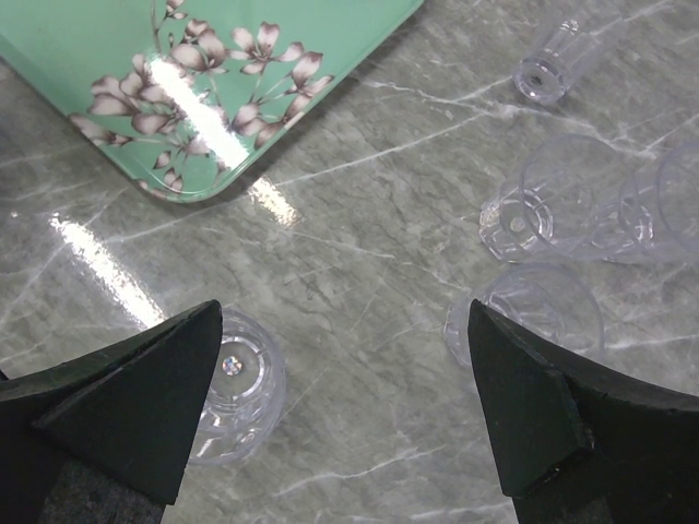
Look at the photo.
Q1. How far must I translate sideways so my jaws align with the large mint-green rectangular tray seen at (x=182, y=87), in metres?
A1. 0.136 to the left

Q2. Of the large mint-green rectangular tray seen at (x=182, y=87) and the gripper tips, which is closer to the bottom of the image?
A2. the gripper tips

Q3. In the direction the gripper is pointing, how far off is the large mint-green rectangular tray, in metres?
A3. 0.239

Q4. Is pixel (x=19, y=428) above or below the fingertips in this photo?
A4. below

